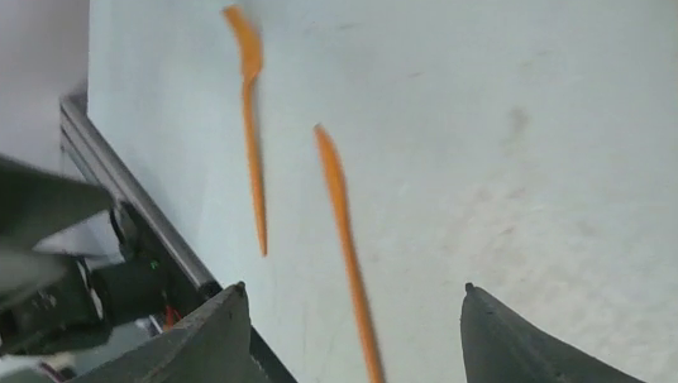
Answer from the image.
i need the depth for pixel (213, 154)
Approximately 456 mm.
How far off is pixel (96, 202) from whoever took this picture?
Looks like 336 mm.
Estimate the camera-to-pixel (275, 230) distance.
Pixel (275, 230) sits about 407 mm away.
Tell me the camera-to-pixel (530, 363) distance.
About 89 mm from the camera.
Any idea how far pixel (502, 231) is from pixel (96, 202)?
My estimate is 238 mm.
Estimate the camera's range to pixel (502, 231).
261 mm, roughly.
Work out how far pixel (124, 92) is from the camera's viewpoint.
Its depth is about 569 mm.
